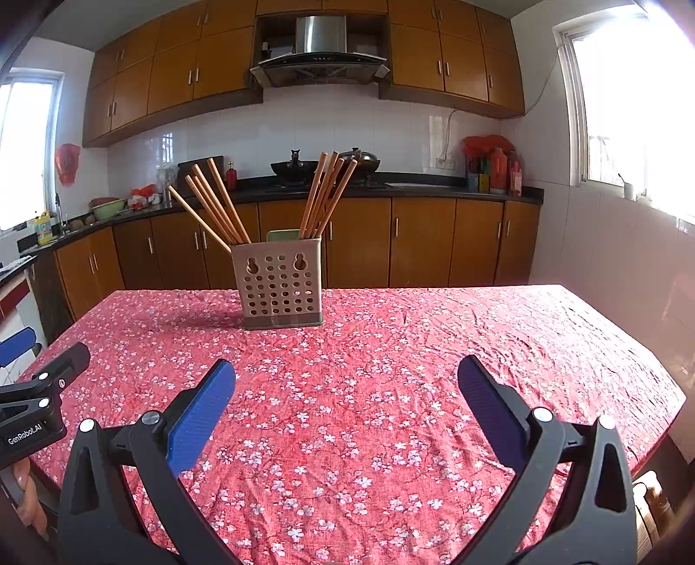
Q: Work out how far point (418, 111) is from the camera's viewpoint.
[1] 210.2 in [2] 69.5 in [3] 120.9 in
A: 2
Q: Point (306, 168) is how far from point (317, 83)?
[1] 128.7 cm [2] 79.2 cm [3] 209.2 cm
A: 2
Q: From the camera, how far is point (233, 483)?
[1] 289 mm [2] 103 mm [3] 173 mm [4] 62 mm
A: 3
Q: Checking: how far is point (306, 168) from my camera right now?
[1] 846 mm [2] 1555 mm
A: 2
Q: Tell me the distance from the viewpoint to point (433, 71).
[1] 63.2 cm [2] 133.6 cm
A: 2
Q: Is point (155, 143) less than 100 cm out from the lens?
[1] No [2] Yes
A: 1
